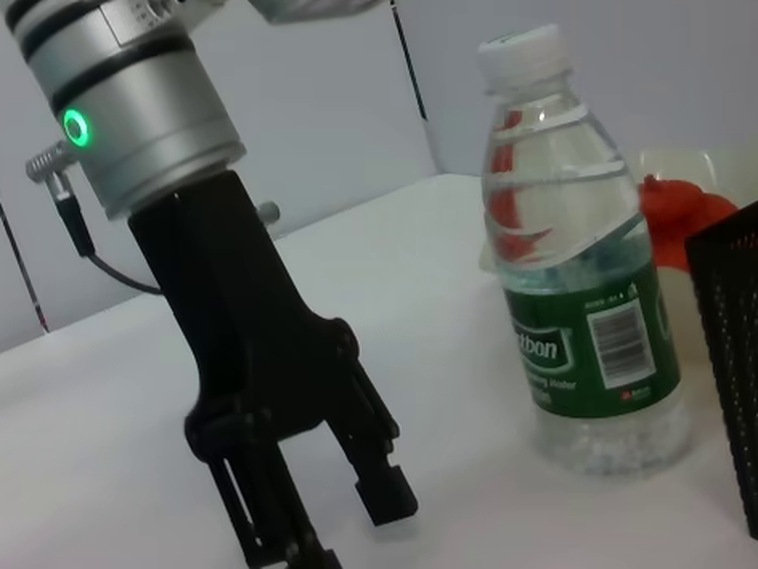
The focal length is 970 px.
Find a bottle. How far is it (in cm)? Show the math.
Pixel: (575, 280)
Edges: (520, 33), (624, 473)
Apparent size = sqrt((624 - 520)^2 + (473 - 33)^2) = 452 px
Real size ≈ 17.9 cm
Distance from the camera = focal length * real size / apparent size = 970 * 17.9 / 452 = 38.4 cm
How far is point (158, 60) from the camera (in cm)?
34.4
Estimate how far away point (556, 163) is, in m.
0.37
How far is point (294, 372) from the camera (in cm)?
34.8
